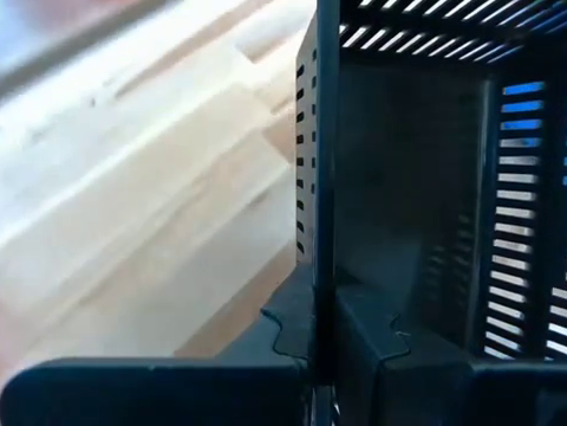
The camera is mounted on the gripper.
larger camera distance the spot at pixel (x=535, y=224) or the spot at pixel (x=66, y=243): the spot at pixel (x=66, y=243)
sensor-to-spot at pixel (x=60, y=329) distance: 26 centimeters
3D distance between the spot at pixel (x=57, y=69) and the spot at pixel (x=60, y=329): 18 centimeters
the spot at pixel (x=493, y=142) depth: 19 centimeters
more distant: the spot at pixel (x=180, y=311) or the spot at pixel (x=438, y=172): the spot at pixel (x=180, y=311)
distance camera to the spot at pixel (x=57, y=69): 16 centimeters
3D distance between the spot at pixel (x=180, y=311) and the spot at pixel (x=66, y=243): 9 centimeters
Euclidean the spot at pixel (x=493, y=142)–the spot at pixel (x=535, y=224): 4 centimeters
